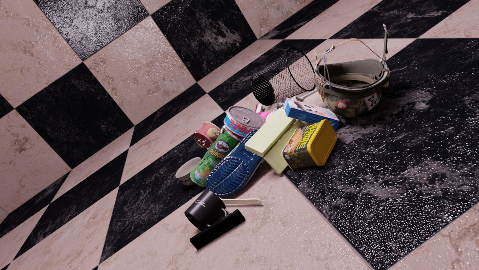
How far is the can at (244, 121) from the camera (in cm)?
111.7
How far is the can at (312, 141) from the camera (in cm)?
93.4
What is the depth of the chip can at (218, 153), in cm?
114.0
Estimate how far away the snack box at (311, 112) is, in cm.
101.4
